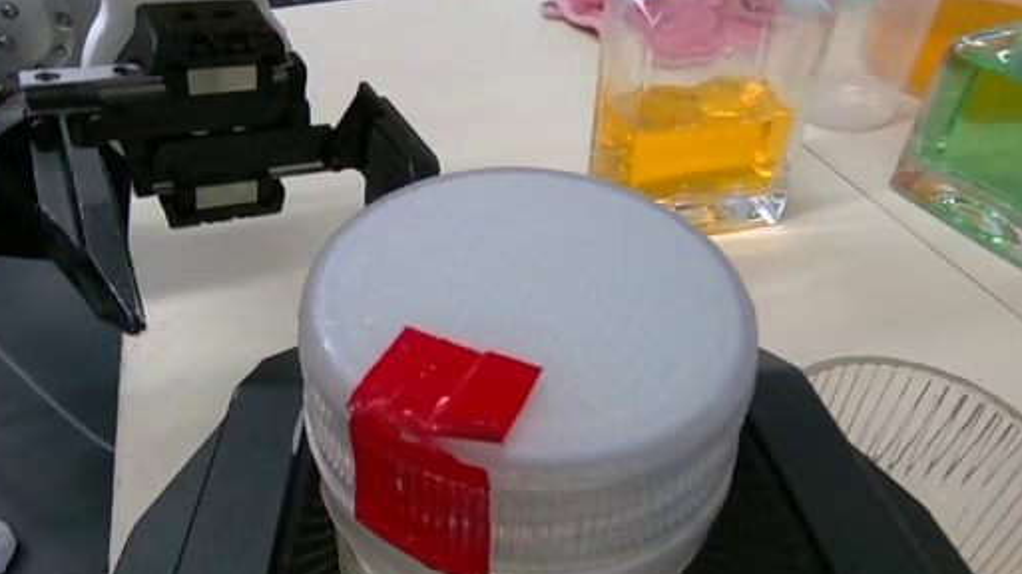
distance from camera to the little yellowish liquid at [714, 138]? 36.5 centimetres
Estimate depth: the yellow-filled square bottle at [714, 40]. 34.6 centimetres
